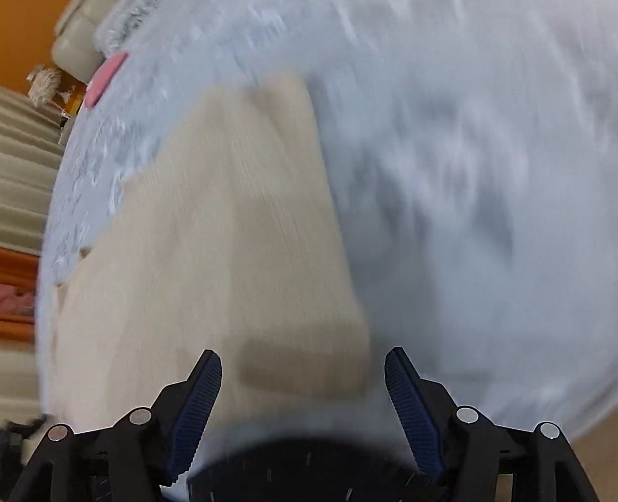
Query: what is distance of the spot at (513, 352) to the camera
[A] 10.7 cm [B] 6.1 cm
Result: [A]
Query: Estimate how far from the lens the spot at (366, 87) is.
[A] 3.1 cm [B] 5.6 cm [C] 10.1 cm [D] 18.4 cm
Result: [D]
Query: Which is closer to the camera if you compare the spot at (103, 168) and the spot at (545, 165)?
[A] the spot at (103, 168) [B] the spot at (545, 165)
Result: [B]
